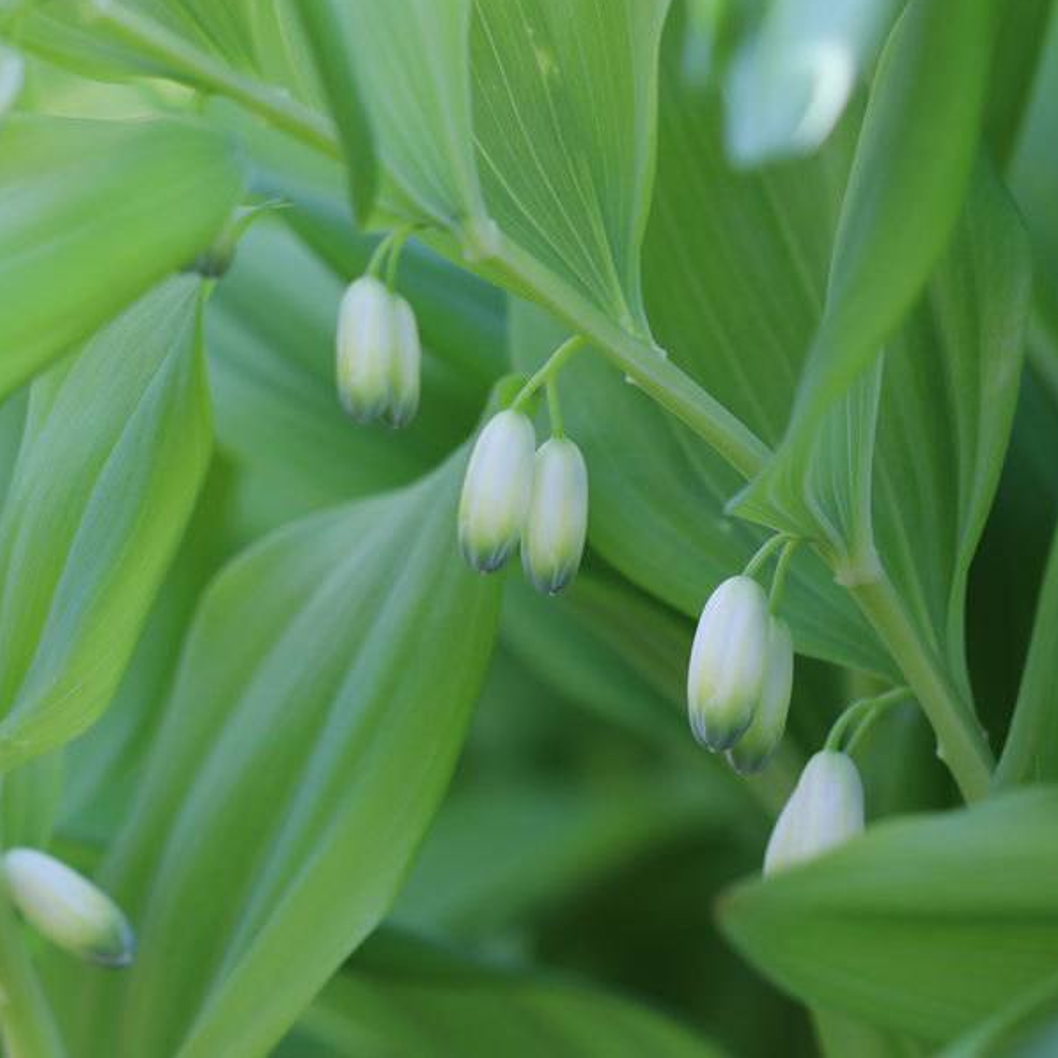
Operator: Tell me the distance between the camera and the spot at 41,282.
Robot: It's roughly 291 mm from the lens.
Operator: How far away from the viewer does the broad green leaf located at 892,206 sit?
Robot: I'd say 272 mm.
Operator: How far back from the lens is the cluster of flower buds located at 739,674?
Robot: Looks like 309 mm.
